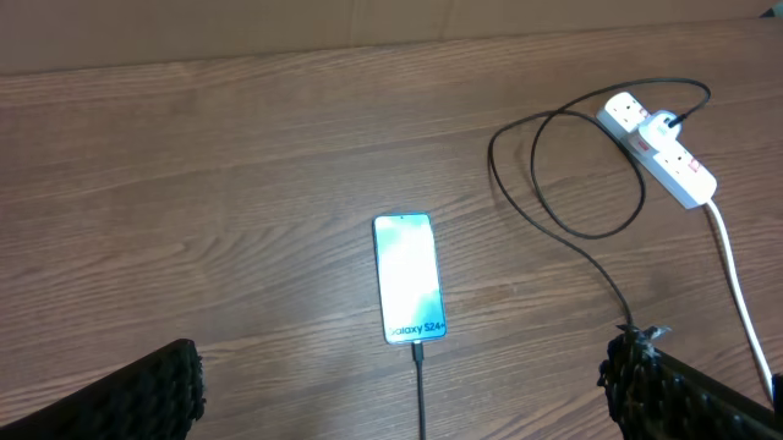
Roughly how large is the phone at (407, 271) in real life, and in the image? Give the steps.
True size ≈ 15.7 cm
Opposite edges: (400, 214), (417, 340)
Apparent size = √((417 - 400)² + (340 - 214)²) = 127 px
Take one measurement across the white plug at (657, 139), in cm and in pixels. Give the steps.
True size ≈ 20.3 cm
Opposite edges: (615, 97), (712, 193)
Apparent size = √((712 - 615)² + (193 - 97)²) = 136 px
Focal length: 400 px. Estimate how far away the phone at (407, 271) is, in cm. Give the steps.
Depth = focal length · true size / apparent size = 400 · 15.7 / 127 = 49.4 cm
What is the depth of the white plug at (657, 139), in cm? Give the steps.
Depth = focal length · true size / apparent size = 400 · 20.3 / 136 = 59.7 cm
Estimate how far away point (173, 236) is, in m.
0.467
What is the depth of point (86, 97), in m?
0.499
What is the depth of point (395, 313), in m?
0.478
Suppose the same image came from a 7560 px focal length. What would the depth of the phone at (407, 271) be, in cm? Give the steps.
Depth = focal length · true size / apparent size = 7560 · 15.7 / 127 = 934.6 cm
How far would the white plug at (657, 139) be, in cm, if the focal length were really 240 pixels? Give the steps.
Depth = focal length · true size / apparent size = 240 · 20.3 / 136 = 35.8 cm
